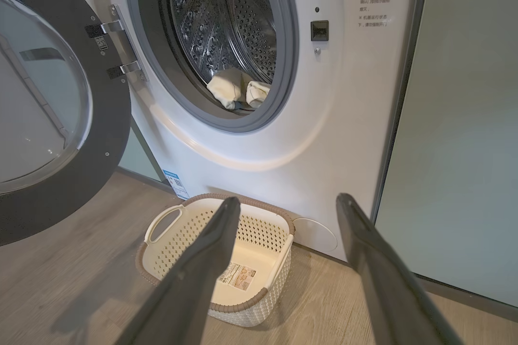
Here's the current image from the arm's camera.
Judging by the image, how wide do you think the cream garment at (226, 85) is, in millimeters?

Looks like 90 millimeters.

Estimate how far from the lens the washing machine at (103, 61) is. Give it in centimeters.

Looks like 43.9 centimeters.

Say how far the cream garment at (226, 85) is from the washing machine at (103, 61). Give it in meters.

It's about 0.235 meters.

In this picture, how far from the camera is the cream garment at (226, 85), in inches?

Looks like 20.1 inches.

